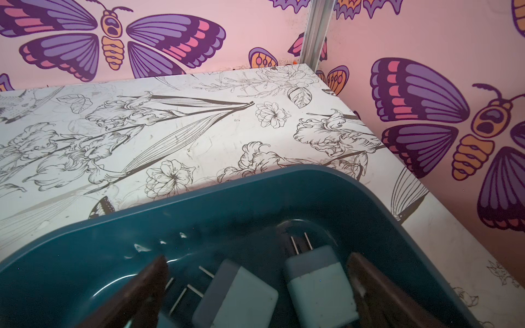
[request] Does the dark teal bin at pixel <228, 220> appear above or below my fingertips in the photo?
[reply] Above
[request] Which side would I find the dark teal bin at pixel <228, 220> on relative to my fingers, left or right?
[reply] Left
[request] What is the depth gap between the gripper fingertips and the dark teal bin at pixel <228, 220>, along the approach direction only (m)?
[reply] 0.058 meters
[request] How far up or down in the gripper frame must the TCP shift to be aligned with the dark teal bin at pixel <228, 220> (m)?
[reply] Down by 0.026 meters
